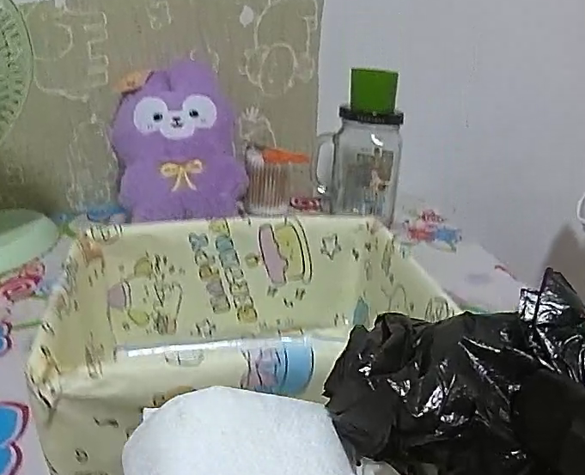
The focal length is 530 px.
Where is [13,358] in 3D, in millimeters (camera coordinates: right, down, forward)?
(-209, 82, 350)

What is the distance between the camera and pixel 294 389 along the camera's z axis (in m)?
0.20

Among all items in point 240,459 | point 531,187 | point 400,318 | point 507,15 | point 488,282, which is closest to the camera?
point 240,459

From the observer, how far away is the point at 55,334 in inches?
8.50

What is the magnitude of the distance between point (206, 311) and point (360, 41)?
0.48 meters

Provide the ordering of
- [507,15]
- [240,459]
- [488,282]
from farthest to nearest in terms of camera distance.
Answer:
[507,15] → [488,282] → [240,459]

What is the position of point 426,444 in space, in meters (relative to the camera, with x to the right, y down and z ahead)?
(0.032, 0.046, 0.113)

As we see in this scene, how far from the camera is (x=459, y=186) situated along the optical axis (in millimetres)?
787

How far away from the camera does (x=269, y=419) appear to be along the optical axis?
117 millimetres

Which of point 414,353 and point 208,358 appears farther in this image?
point 208,358

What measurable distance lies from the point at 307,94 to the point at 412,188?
210 millimetres

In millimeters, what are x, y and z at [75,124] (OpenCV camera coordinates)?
(-266, -156, 624)

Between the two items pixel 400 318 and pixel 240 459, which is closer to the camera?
pixel 240 459

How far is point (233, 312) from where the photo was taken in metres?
0.35

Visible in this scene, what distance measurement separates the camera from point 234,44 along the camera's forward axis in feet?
2.10

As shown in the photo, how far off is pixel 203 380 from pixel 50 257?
404mm

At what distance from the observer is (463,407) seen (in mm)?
110

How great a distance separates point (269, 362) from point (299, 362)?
1.2 centimetres

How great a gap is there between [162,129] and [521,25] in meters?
0.55

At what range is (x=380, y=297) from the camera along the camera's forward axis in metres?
0.32

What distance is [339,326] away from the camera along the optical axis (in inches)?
14.46

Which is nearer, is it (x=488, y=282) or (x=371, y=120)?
(x=488, y=282)

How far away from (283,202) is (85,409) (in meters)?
0.48
